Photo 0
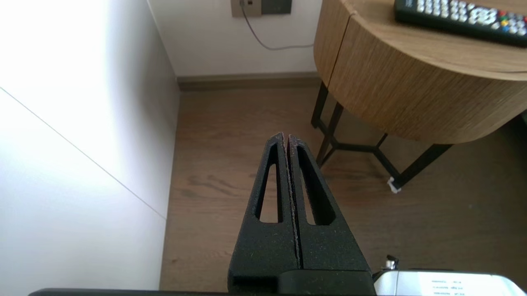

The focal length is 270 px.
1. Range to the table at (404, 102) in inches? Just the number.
15.2
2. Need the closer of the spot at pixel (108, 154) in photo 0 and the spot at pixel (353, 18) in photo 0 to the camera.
spot at pixel (353, 18) in photo 0
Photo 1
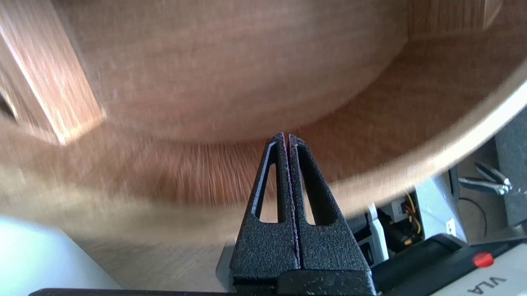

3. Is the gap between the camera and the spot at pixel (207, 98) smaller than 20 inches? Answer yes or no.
yes
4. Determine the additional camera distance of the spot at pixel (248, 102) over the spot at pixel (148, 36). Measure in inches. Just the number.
1.3
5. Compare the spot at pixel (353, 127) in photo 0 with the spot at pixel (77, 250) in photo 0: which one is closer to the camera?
spot at pixel (77, 250) in photo 0
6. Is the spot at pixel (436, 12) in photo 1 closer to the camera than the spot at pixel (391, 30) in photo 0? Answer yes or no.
yes
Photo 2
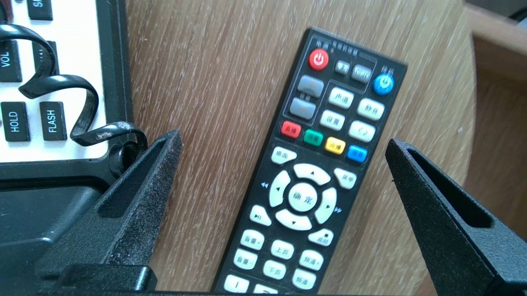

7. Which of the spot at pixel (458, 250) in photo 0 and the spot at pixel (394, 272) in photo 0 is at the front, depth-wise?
spot at pixel (394, 272) in photo 0
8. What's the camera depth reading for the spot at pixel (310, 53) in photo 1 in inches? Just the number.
8.5
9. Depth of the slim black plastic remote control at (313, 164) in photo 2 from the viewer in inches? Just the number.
5.2
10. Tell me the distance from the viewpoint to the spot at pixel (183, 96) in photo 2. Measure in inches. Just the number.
5.5
